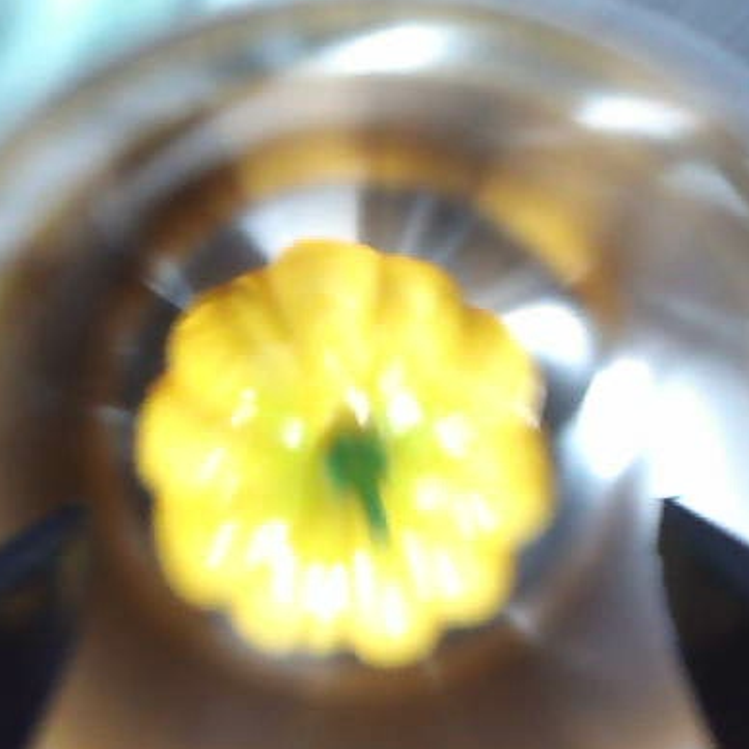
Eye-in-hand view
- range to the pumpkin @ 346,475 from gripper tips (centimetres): 3
